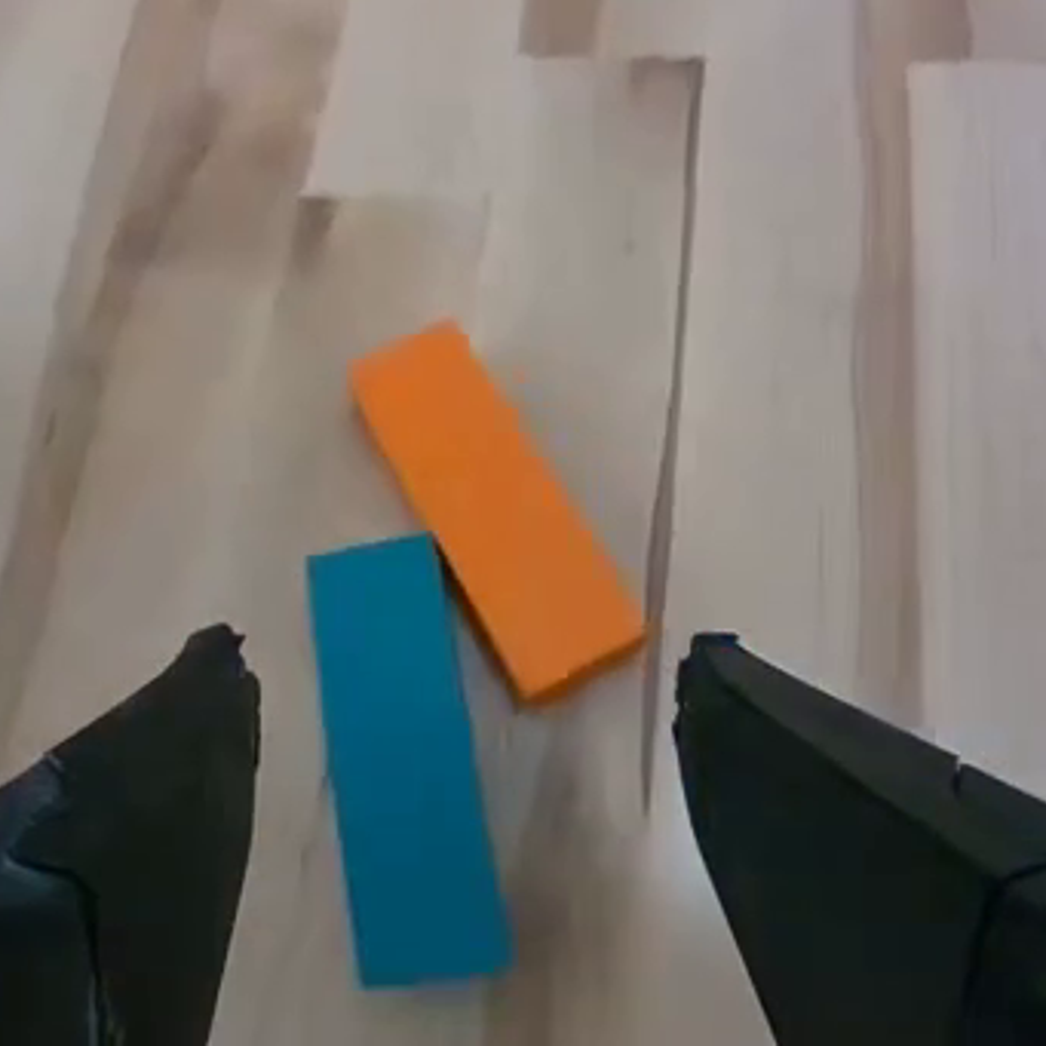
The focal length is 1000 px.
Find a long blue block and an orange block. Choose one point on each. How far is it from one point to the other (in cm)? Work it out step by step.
Long blue block: at (427, 912), depth ≈ 15.6 cm
Orange block: at (559, 611), depth ≈ 16.9 cm
Difference across the image ≈ 5.1 cm
Depth difference = 16.9 - 15.6 = 1.3 cm
Total distance = sqrt(difference across the image^2 + depth difference^2) = sqrt(5.1^2 + 1.3^2) = 5.3 cm
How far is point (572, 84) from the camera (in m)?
0.231
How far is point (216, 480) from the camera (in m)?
0.205
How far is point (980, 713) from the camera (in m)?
0.166
